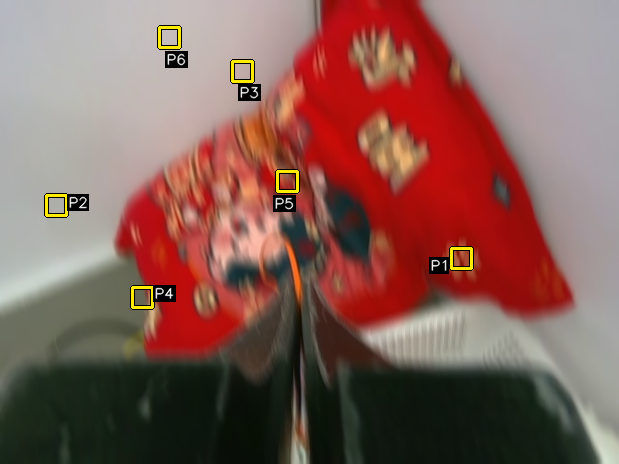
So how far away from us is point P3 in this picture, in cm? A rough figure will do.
60 centimetres, roughly.

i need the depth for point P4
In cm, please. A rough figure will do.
Depth: 64 centimetres.

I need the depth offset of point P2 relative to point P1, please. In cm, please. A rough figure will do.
By about 18 centimetres.

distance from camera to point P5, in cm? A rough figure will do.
53 centimetres from the camera.

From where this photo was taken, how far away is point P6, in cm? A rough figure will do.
Approximately 52 centimetres.

